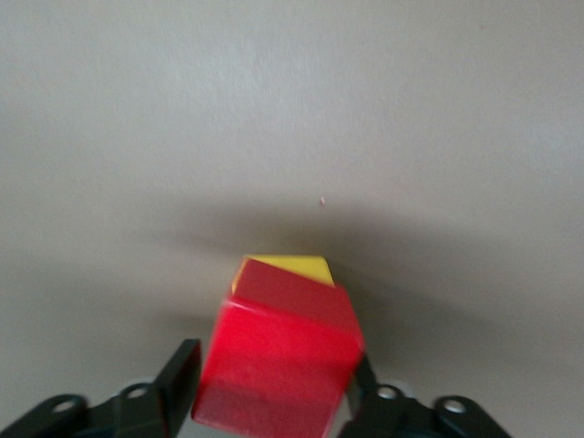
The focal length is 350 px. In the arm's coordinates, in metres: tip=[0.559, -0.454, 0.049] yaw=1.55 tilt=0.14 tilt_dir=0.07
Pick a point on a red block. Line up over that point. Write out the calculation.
Red block: pixel (286, 351)
Where the gripper would land: (272, 356)
Offset right in the image ≈ 0.007 m
Offset up in the image ≈ 0.024 m
Image right, in the arm's axes = (cos(yaw), sin(yaw)) = (cos(1.55), sin(1.55)) = (0.021, 1.000)
Image up, in the arm's axes = (-sin(yaw), cos(yaw)) = (-1.000, 0.021)
Move = offset right × image right + offset up × image up = 0.007 × (0.021, 1.000) + 0.024 × (-1.000, 0.021) = (-0.024, 0.008) m
Target = tip + move = (0.559, -0.454) + (-0.024, 0.008) = (0.535, -0.446) m
Length of the move = √((-0.024)² + 0.008²) = 0.025 m
Lined up before the move (within 0.02 m)? 0.025 ≥ 0.02, so no
